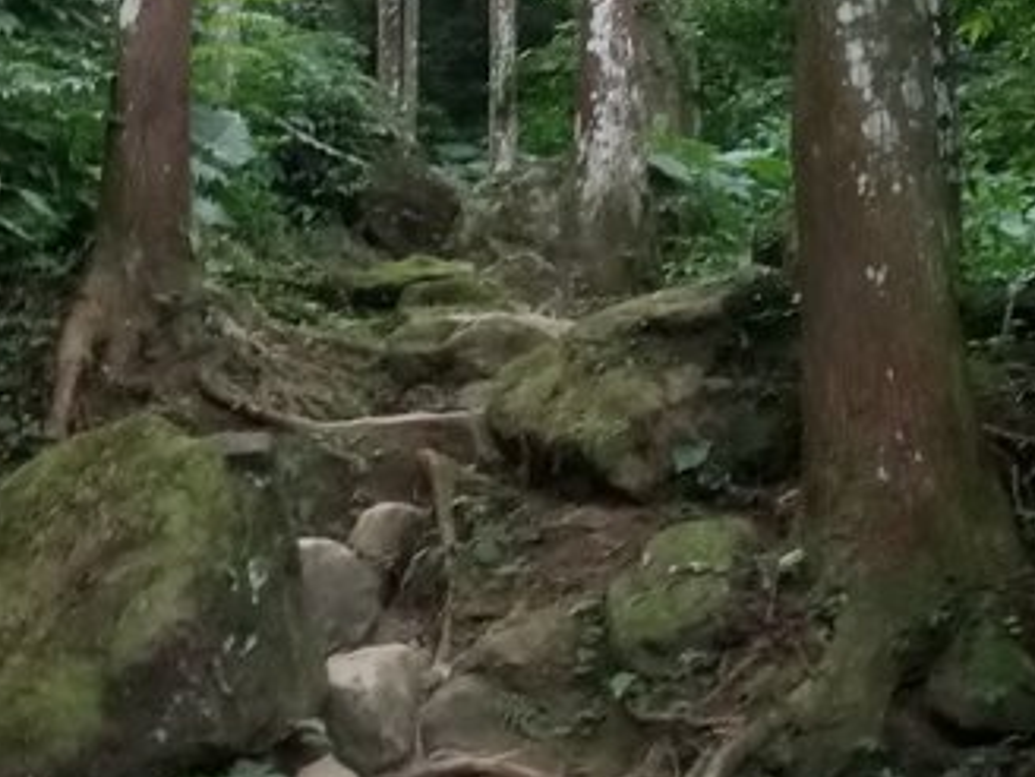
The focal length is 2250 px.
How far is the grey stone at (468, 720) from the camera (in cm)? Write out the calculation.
Opposite edges: (423, 734), (526, 734)
Actual size ~ 33.8 cm
Size in the image = 526 - 423 = 103 px
Distance from the camera = focal length * actual size / size in the image = 2250 * 33.8 / 103 = 738.3 cm
